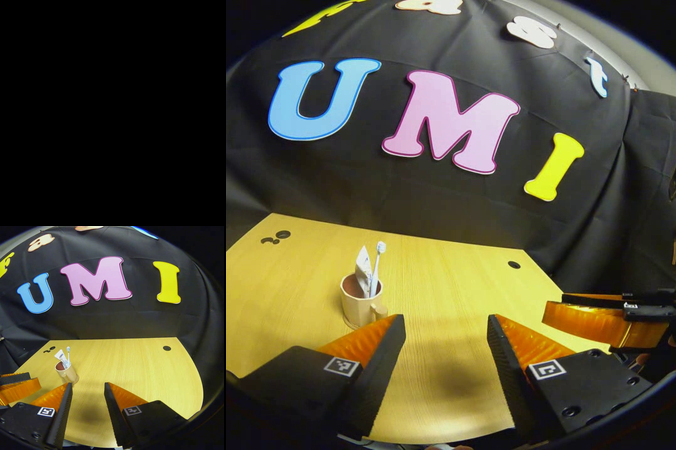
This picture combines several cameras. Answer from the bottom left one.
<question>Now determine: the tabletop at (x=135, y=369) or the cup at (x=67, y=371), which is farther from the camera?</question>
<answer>tabletop</answer>
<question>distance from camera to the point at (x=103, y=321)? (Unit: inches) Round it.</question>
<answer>24</answer>
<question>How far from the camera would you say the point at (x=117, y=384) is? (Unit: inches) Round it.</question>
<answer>14</answer>
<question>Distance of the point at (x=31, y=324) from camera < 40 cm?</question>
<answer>No.</answer>
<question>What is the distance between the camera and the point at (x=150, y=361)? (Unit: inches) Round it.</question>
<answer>18</answer>
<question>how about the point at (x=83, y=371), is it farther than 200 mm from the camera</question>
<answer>Yes.</answer>
